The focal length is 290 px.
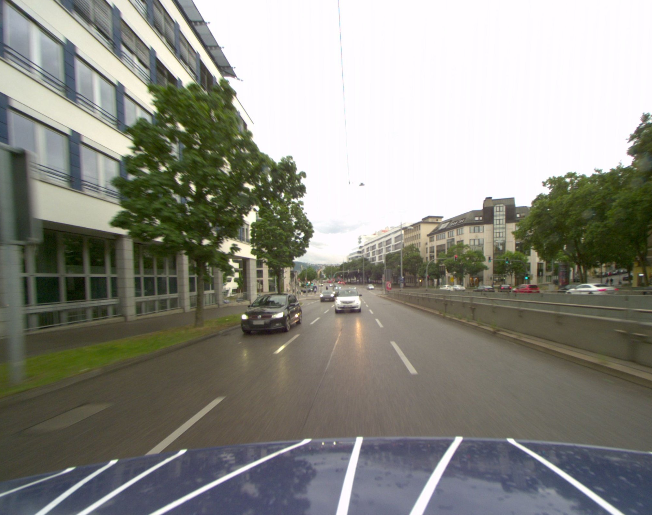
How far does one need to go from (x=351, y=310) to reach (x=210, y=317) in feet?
27.7

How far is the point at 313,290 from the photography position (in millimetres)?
76717

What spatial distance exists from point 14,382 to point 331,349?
592cm

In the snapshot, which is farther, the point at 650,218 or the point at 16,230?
the point at 650,218

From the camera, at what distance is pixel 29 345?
394 inches

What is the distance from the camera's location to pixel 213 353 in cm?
831

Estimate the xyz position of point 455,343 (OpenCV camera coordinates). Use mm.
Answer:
(3652, 2409, 7694)

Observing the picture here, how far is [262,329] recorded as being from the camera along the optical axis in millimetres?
10343

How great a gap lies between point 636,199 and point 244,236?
37.2 metres

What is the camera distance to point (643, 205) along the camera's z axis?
2171cm

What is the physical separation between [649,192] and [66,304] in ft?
130

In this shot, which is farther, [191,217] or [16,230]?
[191,217]

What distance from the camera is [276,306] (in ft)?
44.3

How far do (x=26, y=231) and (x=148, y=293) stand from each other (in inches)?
637

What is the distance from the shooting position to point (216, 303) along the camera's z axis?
25.3m

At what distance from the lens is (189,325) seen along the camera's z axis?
1392 centimetres

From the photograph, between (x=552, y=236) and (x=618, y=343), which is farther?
(x=552, y=236)

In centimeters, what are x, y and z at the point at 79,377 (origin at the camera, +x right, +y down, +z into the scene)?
(-472, 236, 610)

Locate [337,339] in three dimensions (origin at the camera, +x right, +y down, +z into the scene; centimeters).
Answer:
(41, 268, 940)

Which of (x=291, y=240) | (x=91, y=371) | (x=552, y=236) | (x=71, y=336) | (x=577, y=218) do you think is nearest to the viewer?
(x=91, y=371)

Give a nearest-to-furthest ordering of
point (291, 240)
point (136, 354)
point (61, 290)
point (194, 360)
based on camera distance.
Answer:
point (194, 360) < point (136, 354) < point (61, 290) < point (291, 240)

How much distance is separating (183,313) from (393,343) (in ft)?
54.0

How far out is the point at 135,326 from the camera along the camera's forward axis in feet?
47.8
